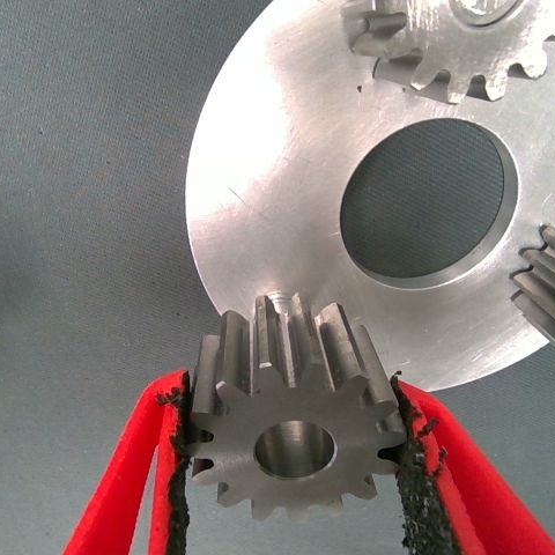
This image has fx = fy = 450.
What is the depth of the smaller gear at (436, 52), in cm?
9.0
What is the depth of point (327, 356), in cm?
8.5
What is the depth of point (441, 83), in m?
0.091
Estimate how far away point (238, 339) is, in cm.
8.9
